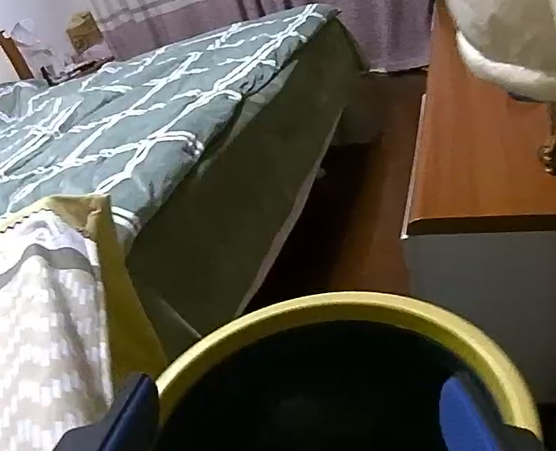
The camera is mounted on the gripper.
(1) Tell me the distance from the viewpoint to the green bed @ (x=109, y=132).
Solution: ~132 centimeters
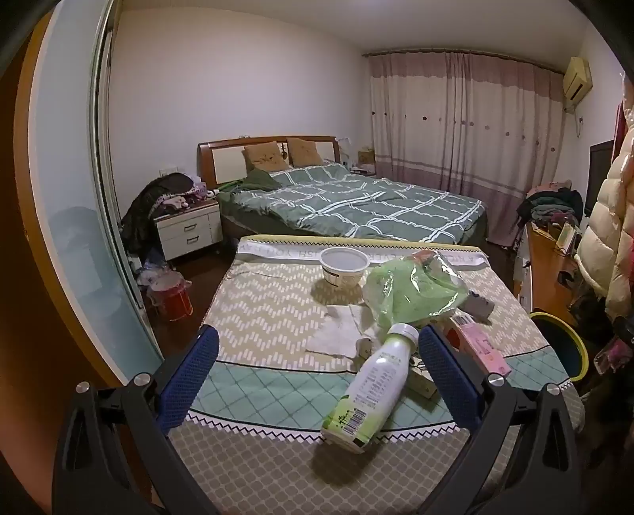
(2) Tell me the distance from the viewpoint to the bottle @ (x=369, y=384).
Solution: ~21 centimeters
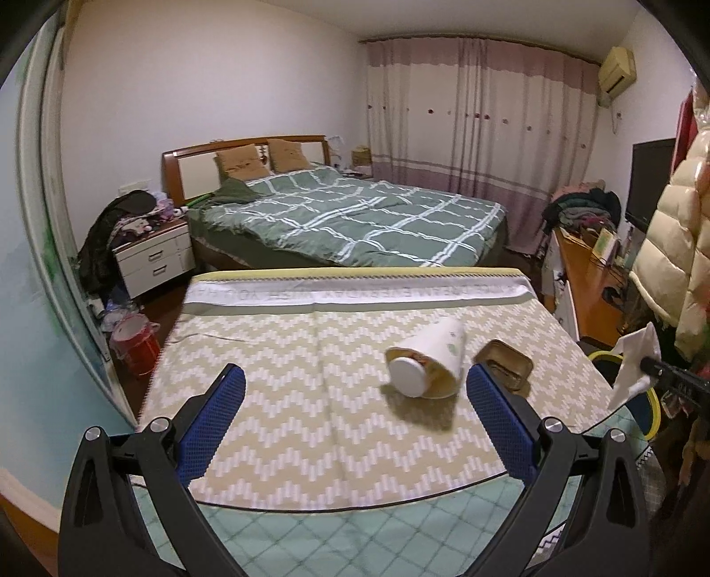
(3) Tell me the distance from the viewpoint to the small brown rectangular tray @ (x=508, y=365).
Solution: ~31 centimeters
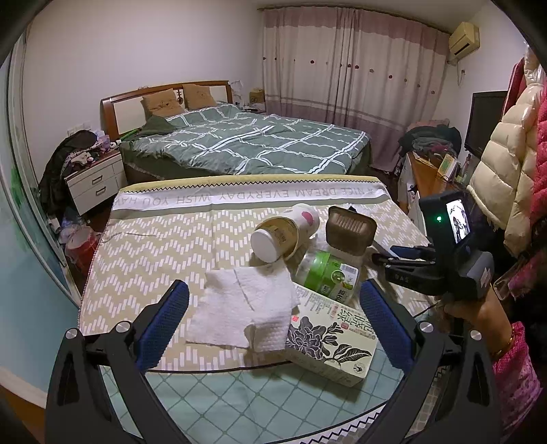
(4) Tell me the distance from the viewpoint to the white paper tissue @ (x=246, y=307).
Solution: ~23 centimeters
